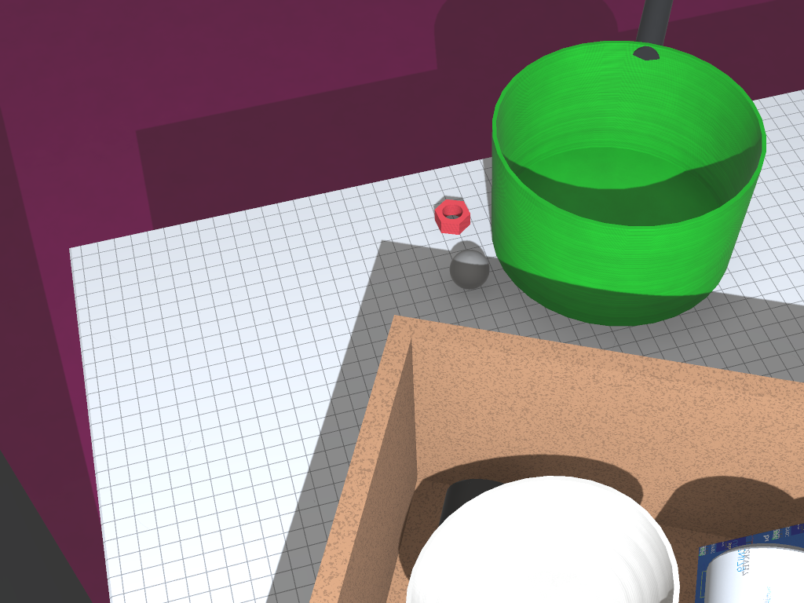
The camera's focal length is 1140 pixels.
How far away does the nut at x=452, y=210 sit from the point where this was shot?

About 37.1 inches.

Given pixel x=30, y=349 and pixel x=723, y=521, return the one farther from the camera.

Pixel x=30, y=349.

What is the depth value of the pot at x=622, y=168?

About 38.1 inches.

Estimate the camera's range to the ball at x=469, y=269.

About 34.4 inches.

